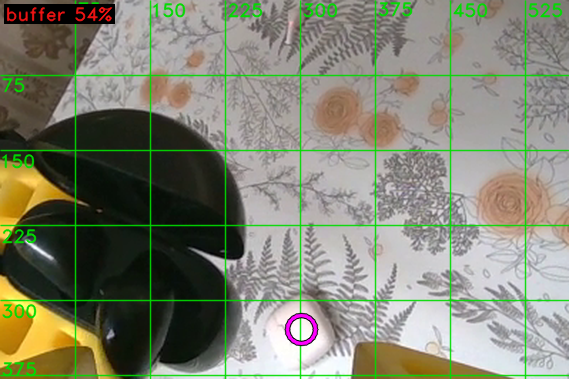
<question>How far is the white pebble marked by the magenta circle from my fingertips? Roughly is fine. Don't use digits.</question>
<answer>Thirty-one centimetres</answer>
